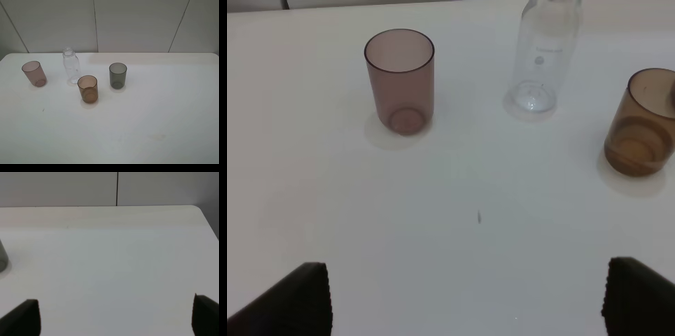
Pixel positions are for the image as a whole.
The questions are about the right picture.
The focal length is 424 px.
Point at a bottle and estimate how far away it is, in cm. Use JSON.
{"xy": [542, 63], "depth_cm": 44.4}
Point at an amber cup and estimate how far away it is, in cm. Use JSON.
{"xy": [643, 122], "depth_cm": 37.9}
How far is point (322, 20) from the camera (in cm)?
61.1
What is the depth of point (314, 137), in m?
0.46
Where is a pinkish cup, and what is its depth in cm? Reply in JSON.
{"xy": [400, 81], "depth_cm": 40.2}
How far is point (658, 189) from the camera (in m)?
0.42
